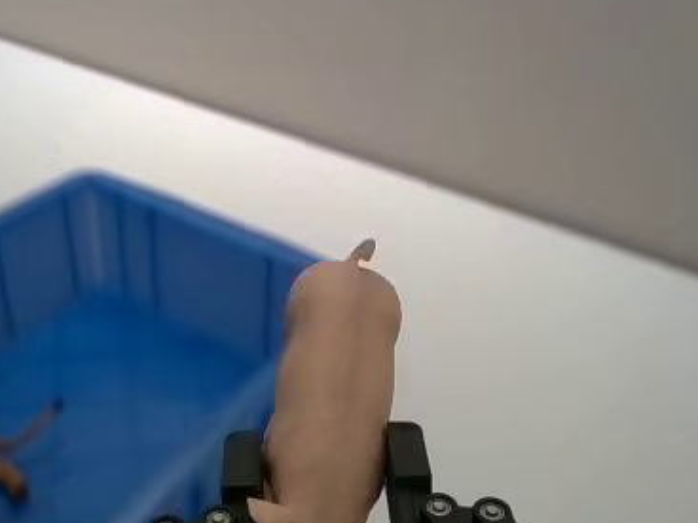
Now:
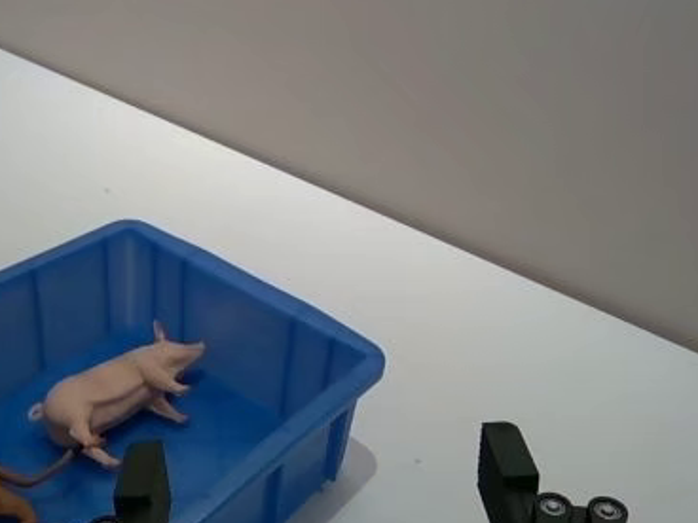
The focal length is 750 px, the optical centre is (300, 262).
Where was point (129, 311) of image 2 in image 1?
[97, 265]
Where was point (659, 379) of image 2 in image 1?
[633, 291]
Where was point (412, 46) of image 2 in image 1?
out of view
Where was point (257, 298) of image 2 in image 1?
[229, 238]
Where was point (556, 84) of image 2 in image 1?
[513, 1]
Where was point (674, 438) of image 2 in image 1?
[653, 345]
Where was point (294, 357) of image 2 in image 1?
[273, 295]
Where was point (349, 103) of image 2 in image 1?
[303, 39]
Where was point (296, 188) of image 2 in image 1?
[255, 132]
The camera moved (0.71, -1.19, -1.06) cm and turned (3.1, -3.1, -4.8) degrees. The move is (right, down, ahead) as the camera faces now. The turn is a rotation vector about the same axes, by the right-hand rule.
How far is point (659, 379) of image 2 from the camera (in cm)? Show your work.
Match in image 1: (633, 291)
Lens distortion: small
With the camera's turn undone = (633, 291) rotated by (-3.1, 3.1, 4.8) degrees = (679, 363)
Parallax in x = 679 − 659 = 20 px
Pixels from centre = 679 − 300 = 379 px
Depth = (focal length × move right − pixels from centre × move ahead) / parallax = (750 × 0.71 − 379 × (-1.06)) / 20 = (532.5 − (-401.74)) / 20 = 934.24 / 20 = 46.7 cm
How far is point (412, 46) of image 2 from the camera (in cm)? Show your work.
Match in image 1: out of view, so can't triangulate
Depth ≈ 54.5 cm
